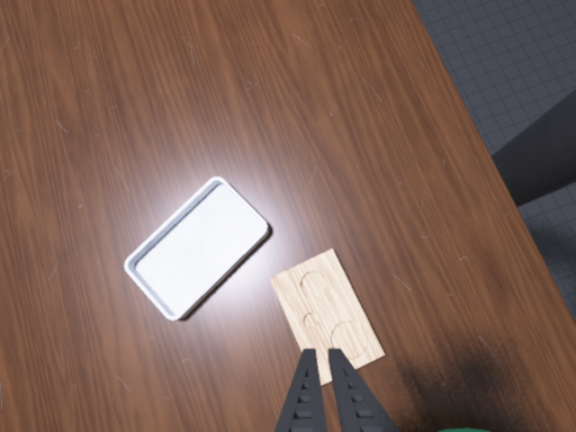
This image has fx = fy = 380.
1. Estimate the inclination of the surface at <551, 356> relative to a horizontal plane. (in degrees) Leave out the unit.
0
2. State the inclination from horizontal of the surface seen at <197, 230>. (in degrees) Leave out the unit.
0
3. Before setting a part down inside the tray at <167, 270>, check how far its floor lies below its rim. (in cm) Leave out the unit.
1.3
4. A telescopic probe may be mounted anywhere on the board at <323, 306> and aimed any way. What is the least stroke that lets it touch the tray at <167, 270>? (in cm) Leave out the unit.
3.2
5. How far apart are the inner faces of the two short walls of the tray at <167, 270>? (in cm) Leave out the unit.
12.0
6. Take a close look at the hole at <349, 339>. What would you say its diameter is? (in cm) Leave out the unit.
3.3
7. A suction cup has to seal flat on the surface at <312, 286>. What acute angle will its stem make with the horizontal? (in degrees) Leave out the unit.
90
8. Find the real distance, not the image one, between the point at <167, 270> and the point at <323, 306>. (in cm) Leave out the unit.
15.4
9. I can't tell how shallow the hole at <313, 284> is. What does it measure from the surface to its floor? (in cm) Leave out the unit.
0.3
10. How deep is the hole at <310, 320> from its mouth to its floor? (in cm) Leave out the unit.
0.4
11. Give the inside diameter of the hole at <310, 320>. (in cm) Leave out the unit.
1.3
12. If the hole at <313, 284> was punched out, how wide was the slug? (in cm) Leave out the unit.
2.3
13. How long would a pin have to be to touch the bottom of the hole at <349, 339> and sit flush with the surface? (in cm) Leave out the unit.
0.3
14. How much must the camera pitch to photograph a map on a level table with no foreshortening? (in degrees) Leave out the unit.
12
